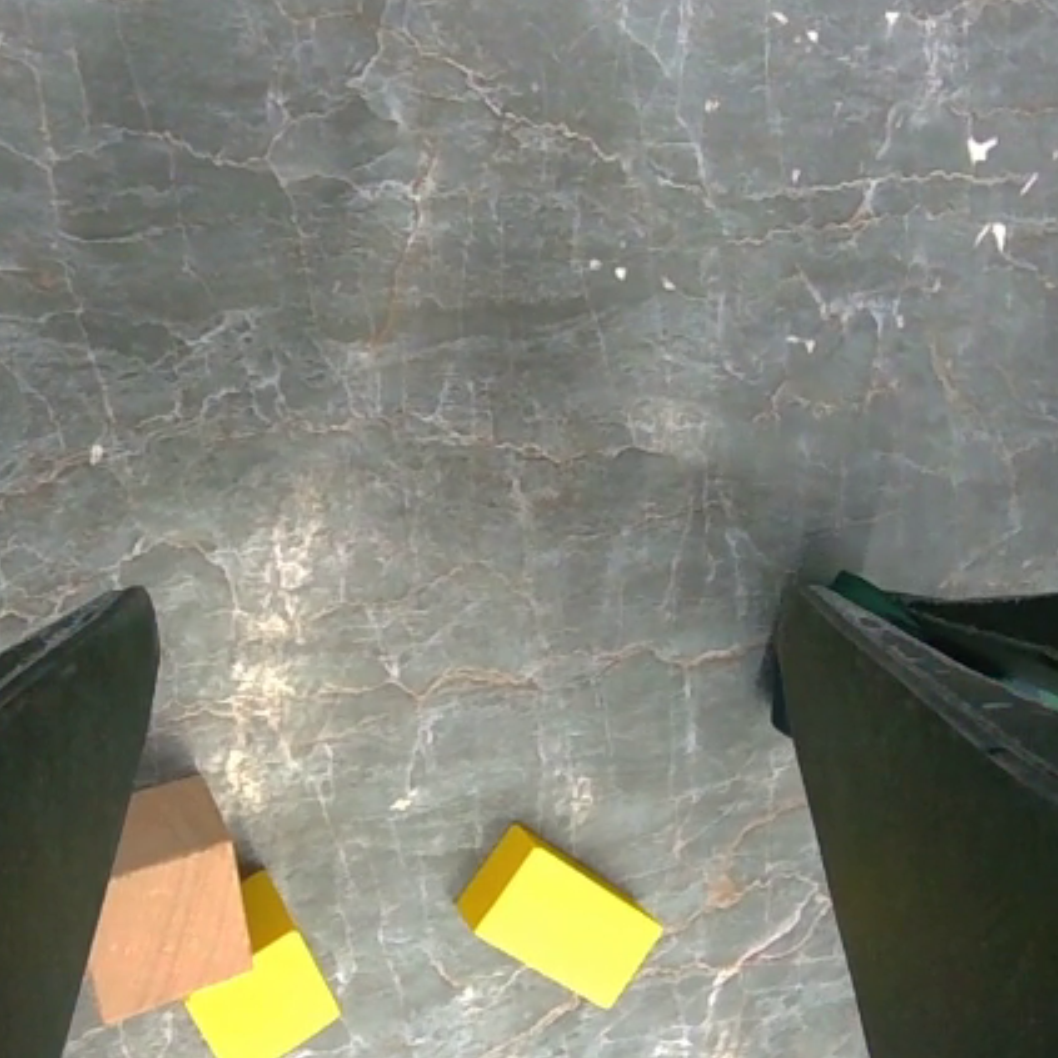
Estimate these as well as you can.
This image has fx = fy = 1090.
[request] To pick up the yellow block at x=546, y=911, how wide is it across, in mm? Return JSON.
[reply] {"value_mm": 26}
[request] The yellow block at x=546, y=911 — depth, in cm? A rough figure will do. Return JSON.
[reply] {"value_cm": 26}
